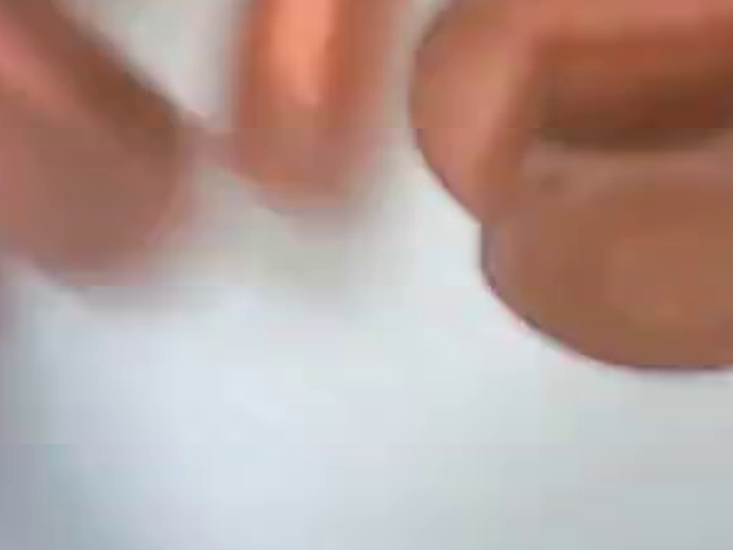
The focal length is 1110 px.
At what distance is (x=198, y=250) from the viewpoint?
7.02 inches

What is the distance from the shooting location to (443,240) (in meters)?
0.177

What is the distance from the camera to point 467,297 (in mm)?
182

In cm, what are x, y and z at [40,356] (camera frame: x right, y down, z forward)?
(-5.4, 1.3, 18.7)

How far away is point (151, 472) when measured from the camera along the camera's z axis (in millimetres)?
199

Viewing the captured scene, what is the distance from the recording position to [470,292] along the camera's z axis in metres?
0.182

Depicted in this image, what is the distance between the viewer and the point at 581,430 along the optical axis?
194 mm

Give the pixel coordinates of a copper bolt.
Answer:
(672, 144)

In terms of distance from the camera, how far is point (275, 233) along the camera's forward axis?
177 mm

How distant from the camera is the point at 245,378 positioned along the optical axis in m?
0.190

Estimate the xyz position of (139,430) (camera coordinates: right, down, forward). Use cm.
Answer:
(-3.9, 2.7, 19.5)
